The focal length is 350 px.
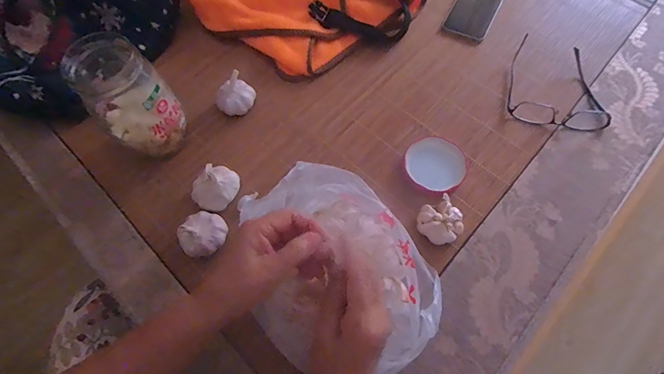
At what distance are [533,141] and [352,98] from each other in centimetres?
26.6

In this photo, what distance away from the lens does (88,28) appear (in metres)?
0.584

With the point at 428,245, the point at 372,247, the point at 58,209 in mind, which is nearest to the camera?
the point at 372,247

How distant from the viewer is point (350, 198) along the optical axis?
371mm

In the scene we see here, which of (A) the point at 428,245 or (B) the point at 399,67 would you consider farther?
(B) the point at 399,67

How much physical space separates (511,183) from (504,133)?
0.079 m

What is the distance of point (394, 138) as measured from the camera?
1.669 ft

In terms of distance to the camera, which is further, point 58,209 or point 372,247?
point 58,209

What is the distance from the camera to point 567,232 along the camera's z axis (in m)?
0.440

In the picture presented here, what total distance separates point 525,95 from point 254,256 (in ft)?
1.537

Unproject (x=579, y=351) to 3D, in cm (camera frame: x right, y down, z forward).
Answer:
(58.6, 38.9, 83.3)

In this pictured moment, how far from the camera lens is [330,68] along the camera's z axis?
1.838ft

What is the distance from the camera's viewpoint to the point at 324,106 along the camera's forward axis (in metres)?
0.535

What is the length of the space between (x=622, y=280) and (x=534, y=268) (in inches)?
27.26

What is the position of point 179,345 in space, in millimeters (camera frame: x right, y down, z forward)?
(-134, 139, 309)

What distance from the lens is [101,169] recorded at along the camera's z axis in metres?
0.514

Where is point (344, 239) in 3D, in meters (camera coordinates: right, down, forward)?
(0.014, 0.058, 0.395)

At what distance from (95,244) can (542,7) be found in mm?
800

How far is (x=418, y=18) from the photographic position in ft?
1.999

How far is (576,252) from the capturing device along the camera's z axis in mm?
428

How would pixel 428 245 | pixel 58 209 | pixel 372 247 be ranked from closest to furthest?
pixel 372 247
pixel 428 245
pixel 58 209

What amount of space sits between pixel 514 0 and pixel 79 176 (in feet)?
2.534

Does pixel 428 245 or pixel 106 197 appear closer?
pixel 428 245
